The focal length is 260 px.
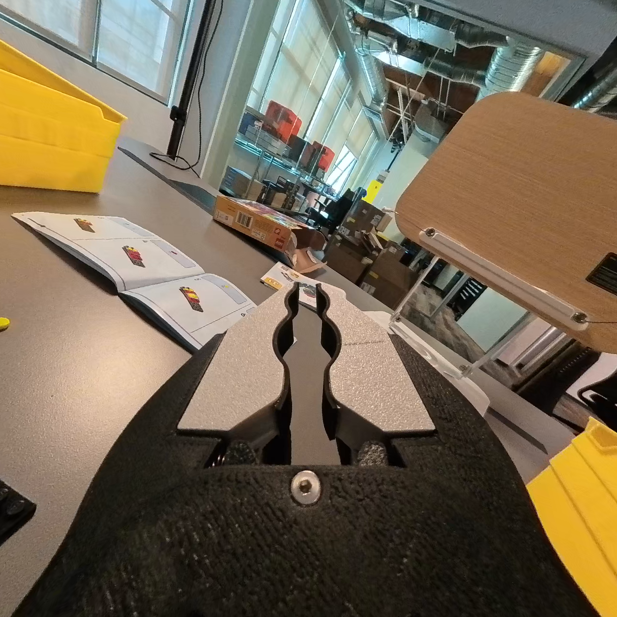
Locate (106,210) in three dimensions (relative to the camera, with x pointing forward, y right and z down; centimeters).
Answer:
(31.9, -24.9, -12.1)

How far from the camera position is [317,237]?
1.836ft

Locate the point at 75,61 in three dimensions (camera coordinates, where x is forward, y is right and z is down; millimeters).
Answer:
(2069, -1866, -1971)

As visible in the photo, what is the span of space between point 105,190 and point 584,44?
309.0 centimetres

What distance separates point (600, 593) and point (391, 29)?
4.884m

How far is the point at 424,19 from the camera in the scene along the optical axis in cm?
264.5

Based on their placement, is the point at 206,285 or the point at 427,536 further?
the point at 206,285

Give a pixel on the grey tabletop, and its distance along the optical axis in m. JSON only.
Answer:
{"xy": [76, 360], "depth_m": 0.156}

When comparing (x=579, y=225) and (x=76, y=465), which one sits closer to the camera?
(x=76, y=465)

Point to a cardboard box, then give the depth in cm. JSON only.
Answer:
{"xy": [257, 227], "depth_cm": 46.1}

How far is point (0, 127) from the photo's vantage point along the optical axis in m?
0.228

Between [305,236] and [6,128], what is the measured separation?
393mm

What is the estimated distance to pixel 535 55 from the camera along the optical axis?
2.593 m

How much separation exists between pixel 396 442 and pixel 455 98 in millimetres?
6240

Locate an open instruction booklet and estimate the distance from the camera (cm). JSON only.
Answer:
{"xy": [133, 260], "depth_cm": 24.6}

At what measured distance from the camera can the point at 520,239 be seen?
1.090 ft

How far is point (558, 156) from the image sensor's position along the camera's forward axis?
32.7 centimetres

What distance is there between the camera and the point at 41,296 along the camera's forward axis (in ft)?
0.590

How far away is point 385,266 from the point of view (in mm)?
2770

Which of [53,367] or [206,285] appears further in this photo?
[206,285]

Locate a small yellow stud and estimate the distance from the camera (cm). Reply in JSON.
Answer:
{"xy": [3, 323], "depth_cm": 14.9}
